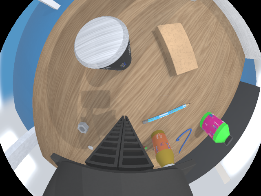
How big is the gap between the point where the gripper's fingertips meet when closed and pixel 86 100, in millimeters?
144

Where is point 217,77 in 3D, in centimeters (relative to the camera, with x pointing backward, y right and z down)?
(-17.9, 29.5, -6.7)

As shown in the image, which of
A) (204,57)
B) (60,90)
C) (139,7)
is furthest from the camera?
(60,90)

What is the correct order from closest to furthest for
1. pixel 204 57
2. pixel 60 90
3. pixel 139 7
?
pixel 139 7 < pixel 204 57 < pixel 60 90

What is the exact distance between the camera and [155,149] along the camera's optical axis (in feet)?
0.592

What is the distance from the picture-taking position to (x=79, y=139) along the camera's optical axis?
26.5cm

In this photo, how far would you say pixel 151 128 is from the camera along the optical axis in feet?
0.767

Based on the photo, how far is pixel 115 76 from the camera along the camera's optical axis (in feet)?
0.638

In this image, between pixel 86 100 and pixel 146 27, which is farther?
pixel 86 100

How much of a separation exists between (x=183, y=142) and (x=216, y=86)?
0.779ft

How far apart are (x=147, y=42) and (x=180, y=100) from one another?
17.2 centimetres

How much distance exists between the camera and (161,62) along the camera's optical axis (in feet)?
0.594

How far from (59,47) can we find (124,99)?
10.30 inches

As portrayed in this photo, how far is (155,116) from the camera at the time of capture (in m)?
0.222

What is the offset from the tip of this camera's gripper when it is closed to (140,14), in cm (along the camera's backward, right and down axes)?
(-1.8, 3.5, -23.9)

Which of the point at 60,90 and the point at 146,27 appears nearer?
the point at 146,27

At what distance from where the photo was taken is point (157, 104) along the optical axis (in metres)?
0.212

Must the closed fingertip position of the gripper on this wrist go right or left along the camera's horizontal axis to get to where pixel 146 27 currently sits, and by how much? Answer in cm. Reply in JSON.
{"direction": "right", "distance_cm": 4.7}

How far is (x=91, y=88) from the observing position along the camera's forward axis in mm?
205

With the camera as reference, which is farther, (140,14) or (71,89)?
(71,89)

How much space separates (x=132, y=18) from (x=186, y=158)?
2.749 ft

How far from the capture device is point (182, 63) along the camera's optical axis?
6.10 inches

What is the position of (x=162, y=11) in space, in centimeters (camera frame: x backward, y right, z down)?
(-13.5, 8.6, -23.2)

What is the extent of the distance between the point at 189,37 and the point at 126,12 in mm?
178

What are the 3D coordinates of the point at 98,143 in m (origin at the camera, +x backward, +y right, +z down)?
(-0.262, -0.114, 0.163)

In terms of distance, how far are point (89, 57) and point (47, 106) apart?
1.146 ft
